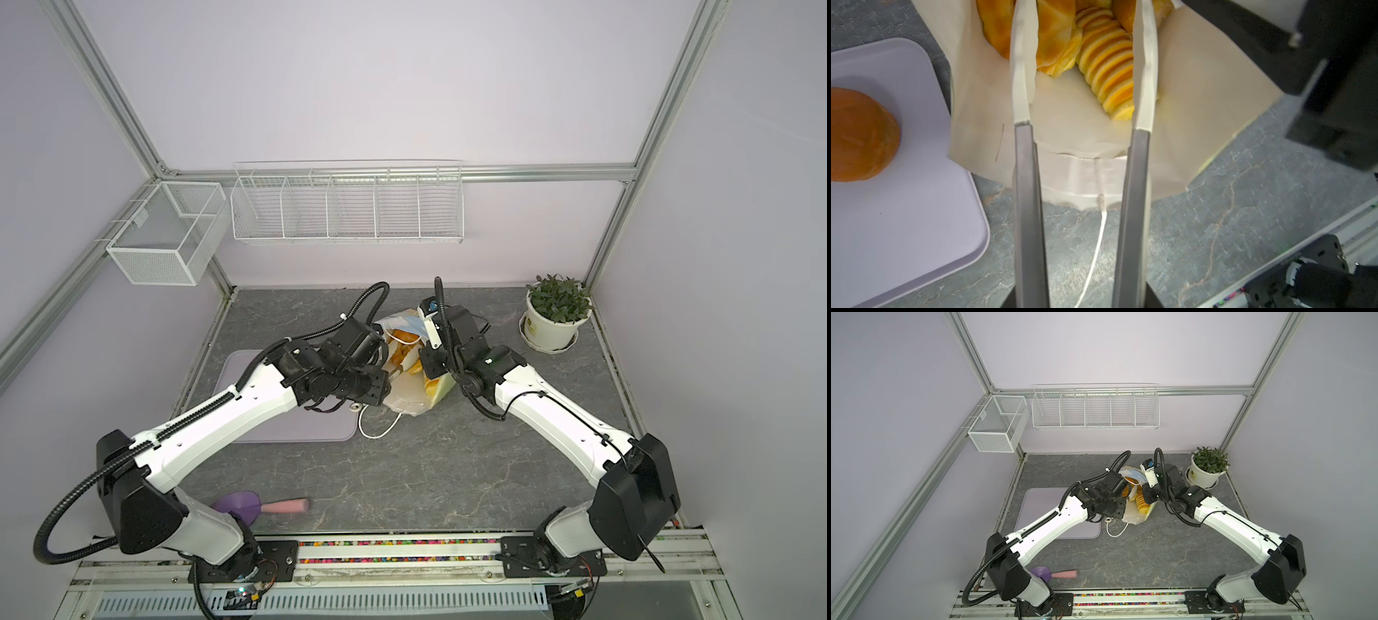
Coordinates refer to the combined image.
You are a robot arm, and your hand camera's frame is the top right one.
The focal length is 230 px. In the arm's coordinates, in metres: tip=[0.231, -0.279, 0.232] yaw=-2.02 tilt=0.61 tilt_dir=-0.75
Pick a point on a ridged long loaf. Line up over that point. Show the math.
Ridged long loaf: at (1109, 65)
Spot straight below the gripper: (1040, 225)
Gap right in the picture ≈ 0.062 m
Gap up in the picture ≈ 0.162 m
Picture right, in the arm's axes = (cos(yaw), sin(yaw)) = (cos(-2.02), sin(-2.02)) = (-0.434, -0.901)
Picture up, in the arm's axes = (-sin(yaw), cos(yaw)) = (0.901, -0.434)
Move = gap right * picture right + gap up * picture up = 0.062 * (-0.434, -0.901) + 0.162 * (0.901, -0.434) = (0.119, -0.126) m
New position = tip + move = (0.231, -0.279) + (0.119, -0.126) = (0.350, -0.405) m
Length of the move = sqrt(0.119^2 + (-0.126)^2) = 0.173 m
Lined up before moving (within 0.02 m)? 0.173 >= 0.02, so no
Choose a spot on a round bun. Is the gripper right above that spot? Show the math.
Round bun: at (1123, 3)
Spot straight below the gripper: (1040, 225)
Gap right in the picture ≈ 0.077 m
Gap up in the picture ≈ 0.225 m
Picture right, in the arm's axes = (cos(yaw), sin(yaw)) = (cos(-2.02), sin(-2.02)) = (-0.434, -0.901)
Picture up, in the arm's axes = (-sin(yaw), cos(yaw)) = (0.901, -0.434)
Move = gap right * picture right + gap up * picture up = 0.077 * (-0.434, -0.901) + 0.225 * (0.901, -0.434) = (0.169, -0.167) m
New position = tip + move = (0.231, -0.279) + (0.169, -0.167) = (0.400, -0.446) m
Length of the move = sqrt(0.169^2 + (-0.167)^2) = 0.238 m
Lined up (within 0.02 m)? 0.238 >= 0.02, so no
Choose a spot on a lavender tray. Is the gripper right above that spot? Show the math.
Lavender tray: at (849, 238)
Spot straight below the gripper: (1040, 225)
Gap right in the picture ≈ -0.214 m
Gap up in the picture ≈ -0.008 m
Picture right, in the arm's axes = (cos(yaw), sin(yaw)) = (cos(-2.02), sin(-2.02)) = (-0.434, -0.901)
Picture up, in the arm's axes = (-sin(yaw), cos(yaw)) = (0.901, -0.434)
Move = gap right * picture right + gap up * picture up = -0.214 * (-0.434, -0.901) + (-0.008) * (0.901, -0.434) = (0.086, 0.196) m
New position = tip + move = (0.231, -0.279) + (0.086, 0.196) = (0.317, -0.083) m
Length of the move = sqrt(0.086^2 + 0.196^2) = 0.214 m
Lined up (within 0.02 m)? 0.214 >= 0.02, so no
